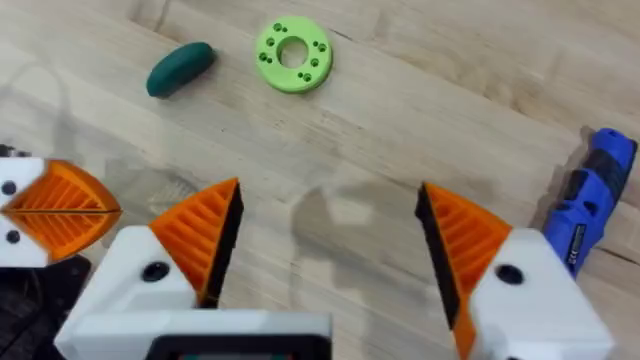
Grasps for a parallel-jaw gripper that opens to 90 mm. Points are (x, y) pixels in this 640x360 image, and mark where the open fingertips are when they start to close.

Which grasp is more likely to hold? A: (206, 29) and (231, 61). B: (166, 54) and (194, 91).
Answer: B

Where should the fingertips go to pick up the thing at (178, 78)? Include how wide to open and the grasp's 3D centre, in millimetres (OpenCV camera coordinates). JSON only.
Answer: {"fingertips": [[161, 49], [190, 102]], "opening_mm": 75, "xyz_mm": [-179, -119, 441]}

